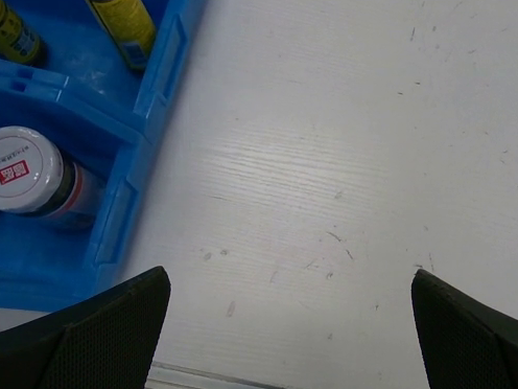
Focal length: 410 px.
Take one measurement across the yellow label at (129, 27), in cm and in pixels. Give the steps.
True span ≈ 3.7 cm
Edges: (112, 37), (150, 16)
Apparent span = √((150 − 112)² + (37 − 16)²) = 43 px
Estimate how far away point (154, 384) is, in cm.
35.4
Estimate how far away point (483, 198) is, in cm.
39.6
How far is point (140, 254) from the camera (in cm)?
37.1
